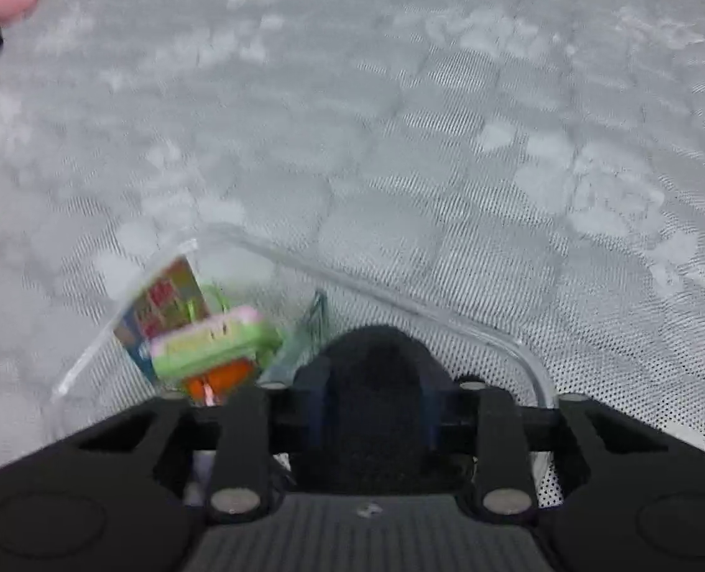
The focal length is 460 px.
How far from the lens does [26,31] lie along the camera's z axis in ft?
1.916

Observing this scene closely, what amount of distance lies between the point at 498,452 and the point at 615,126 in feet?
1.166

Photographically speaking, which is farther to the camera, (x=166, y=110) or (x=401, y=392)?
(x=166, y=110)

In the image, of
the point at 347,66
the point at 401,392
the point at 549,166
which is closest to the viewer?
the point at 401,392

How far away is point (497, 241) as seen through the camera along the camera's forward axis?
26.7 centimetres

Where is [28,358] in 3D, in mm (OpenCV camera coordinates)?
(-206, 49, 240)

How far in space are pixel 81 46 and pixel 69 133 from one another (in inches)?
9.13

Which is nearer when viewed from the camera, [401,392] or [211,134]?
[401,392]

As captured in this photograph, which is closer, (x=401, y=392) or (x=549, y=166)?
(x=401, y=392)

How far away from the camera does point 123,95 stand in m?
0.394

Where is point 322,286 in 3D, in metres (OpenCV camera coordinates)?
(-0.017, 0.000, 0.258)

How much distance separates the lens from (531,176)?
29.5 cm

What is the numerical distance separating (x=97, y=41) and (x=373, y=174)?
469 mm

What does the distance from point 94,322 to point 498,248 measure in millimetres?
249

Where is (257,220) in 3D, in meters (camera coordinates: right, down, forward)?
(-0.061, -0.041, 0.288)

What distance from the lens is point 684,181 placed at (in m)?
0.287

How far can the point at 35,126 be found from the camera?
0.385m

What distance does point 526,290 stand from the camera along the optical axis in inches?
9.74

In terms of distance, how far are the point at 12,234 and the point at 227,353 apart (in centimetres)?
25.7

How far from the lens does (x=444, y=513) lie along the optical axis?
0.191ft

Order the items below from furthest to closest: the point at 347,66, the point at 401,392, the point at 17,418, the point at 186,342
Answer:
the point at 347,66, the point at 17,418, the point at 186,342, the point at 401,392

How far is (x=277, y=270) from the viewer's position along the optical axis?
0.873 ft

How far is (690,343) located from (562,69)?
0.286 m
